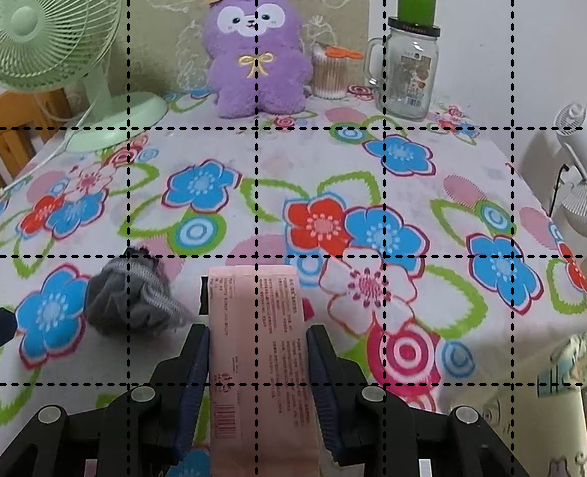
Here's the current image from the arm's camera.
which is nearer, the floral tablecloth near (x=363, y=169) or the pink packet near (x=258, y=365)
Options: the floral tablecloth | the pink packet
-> the pink packet
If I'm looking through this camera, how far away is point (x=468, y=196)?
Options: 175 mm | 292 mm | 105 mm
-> 292 mm
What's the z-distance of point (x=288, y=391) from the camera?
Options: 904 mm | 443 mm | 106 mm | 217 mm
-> 106 mm
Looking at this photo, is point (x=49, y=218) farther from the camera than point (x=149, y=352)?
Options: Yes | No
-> Yes
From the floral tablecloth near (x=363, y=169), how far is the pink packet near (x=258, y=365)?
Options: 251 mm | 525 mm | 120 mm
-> 251 mm
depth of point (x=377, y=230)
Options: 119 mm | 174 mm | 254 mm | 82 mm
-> 254 mm
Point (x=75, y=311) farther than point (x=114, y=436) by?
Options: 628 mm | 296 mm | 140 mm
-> 140 mm
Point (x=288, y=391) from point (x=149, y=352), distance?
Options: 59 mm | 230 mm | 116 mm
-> 116 mm
